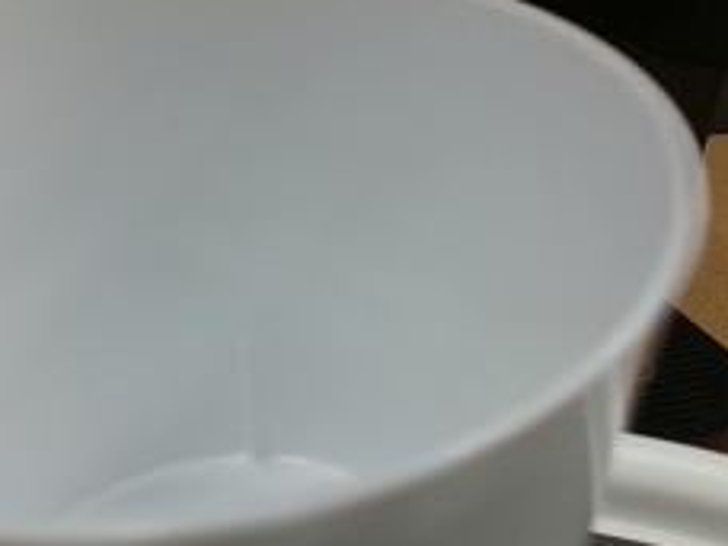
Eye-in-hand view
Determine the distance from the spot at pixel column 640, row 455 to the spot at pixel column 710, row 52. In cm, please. 22.6
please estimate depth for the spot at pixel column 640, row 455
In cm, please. 16.7
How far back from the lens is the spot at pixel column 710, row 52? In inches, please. 13.8
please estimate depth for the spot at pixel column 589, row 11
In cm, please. 38.1
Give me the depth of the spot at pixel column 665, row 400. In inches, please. 18.0
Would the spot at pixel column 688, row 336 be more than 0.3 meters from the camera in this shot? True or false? True.
